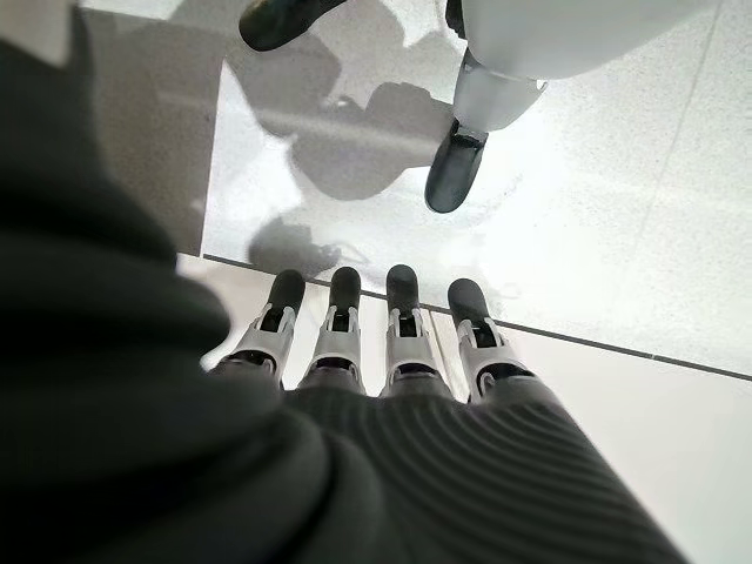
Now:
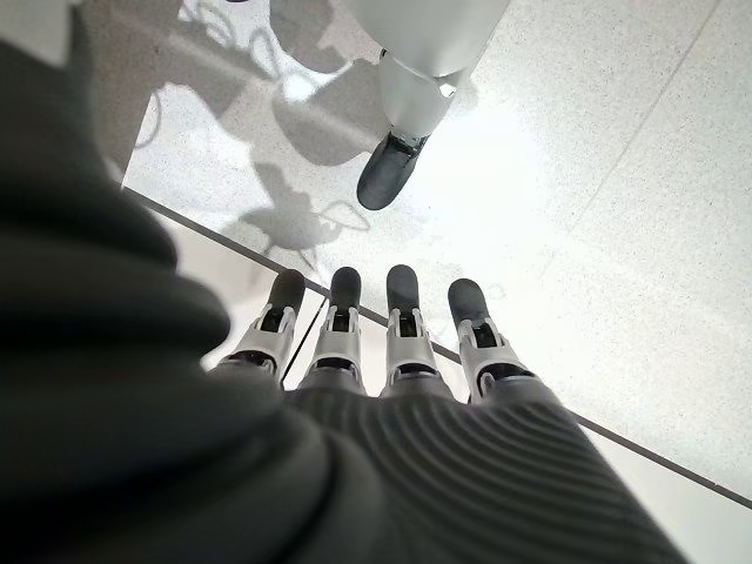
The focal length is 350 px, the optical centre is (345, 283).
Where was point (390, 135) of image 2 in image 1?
[454, 135]
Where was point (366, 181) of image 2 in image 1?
[433, 185]
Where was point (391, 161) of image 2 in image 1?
[458, 158]
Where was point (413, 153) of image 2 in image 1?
[479, 146]
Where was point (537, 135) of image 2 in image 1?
[600, 93]
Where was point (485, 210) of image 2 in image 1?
[564, 181]
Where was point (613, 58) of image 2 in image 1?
out of view
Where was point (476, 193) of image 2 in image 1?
[550, 166]
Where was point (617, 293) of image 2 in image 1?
[725, 230]
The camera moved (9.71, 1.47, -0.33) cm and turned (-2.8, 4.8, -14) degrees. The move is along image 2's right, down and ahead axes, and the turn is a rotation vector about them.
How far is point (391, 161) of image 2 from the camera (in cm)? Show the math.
Match in image 1: (458, 158)
Lens distortion: small
Without the rotation = (458, 158) rotated by (2.8, -4.8, 14) degrees = (457, 170)
Shift in x = 457 - 391 = 66 px
Pixels from centre = 457 - 345 = 112 px
Depth = (focal length * move right - pixels from centre * move ahead) / shift = (350 * 9.71 - 112 * (-0.33)) / 66 = (3398.5 - (-36.96)) / 66 = 3435.46 / 66 = 52.1 cm
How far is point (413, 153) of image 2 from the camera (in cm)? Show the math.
Match in image 1: (479, 146)
Lens distortion: small
Without the rotation = (479, 146) rotated by (2.8, -4.8, 14) degrees = (479, 164)
Shift in x = 479 - 413 = 66 px
Pixels from centre = 479 - 345 = 134 px
Depth = (focal length * move right - pixels from centre * move ahead) / shift = (350 * 9.71 - 134 * (-0.33)) / 66 = (3398.5 - (-44.22)) / 66 = 3442.72 / 66 = 52.2 cm
